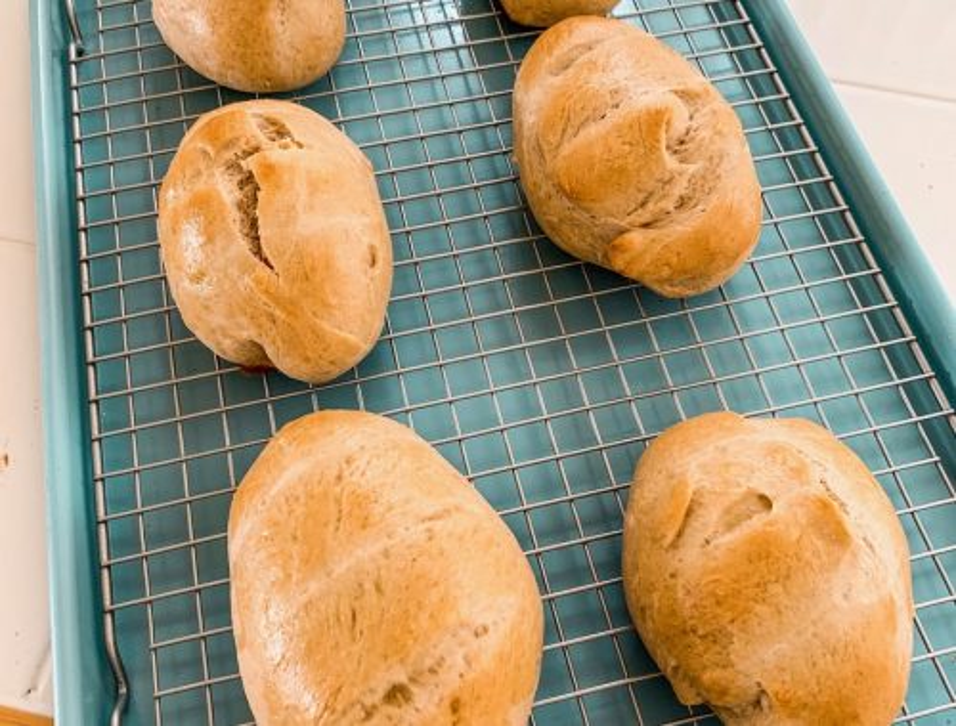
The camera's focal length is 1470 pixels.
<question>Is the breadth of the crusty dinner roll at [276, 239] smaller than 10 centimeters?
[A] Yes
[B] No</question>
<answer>[A]</answer>
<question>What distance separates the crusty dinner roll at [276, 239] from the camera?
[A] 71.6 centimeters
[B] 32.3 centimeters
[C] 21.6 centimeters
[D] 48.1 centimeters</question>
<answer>[D]</answer>
